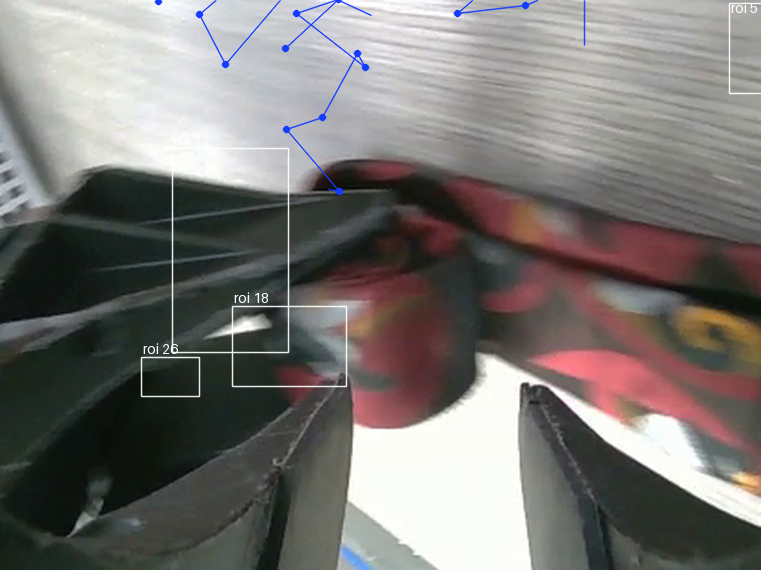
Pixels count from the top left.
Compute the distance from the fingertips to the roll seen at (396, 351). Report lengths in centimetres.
2.7 centimeters away.
